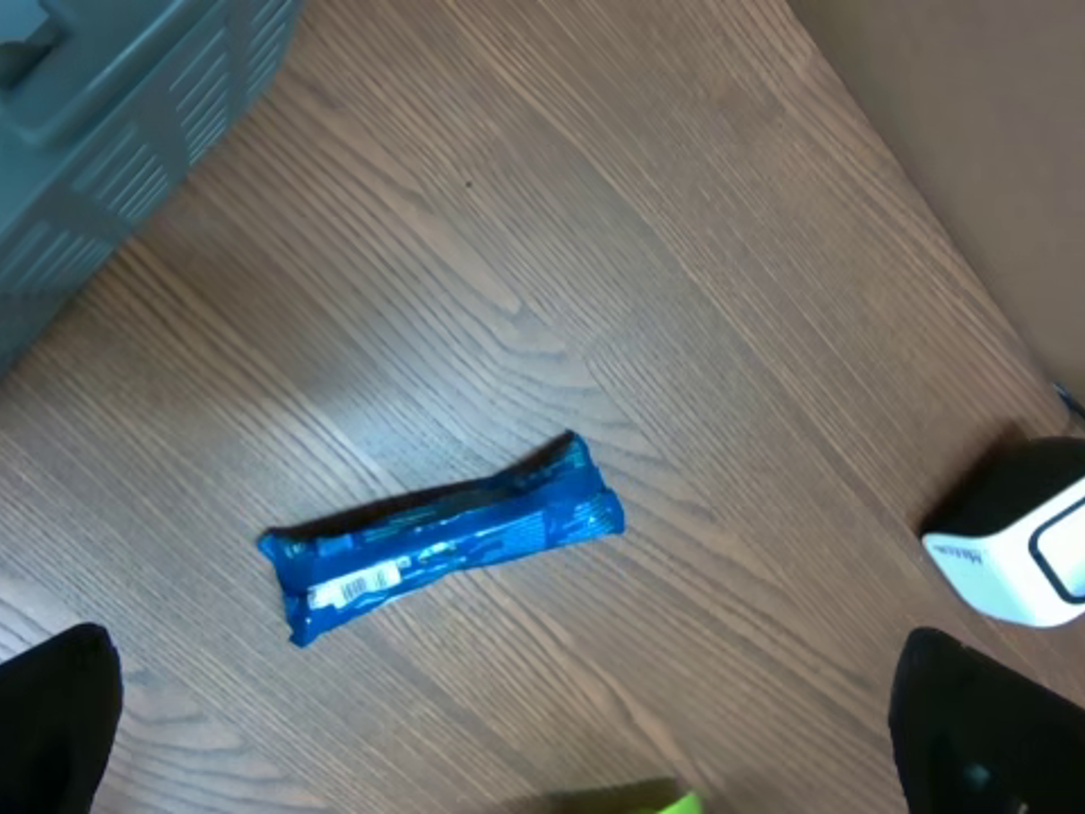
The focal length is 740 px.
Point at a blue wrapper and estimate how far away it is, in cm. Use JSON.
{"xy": [475, 523], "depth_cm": 39.5}
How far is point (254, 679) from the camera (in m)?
0.401
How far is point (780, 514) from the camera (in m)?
0.485
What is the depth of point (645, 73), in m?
0.430
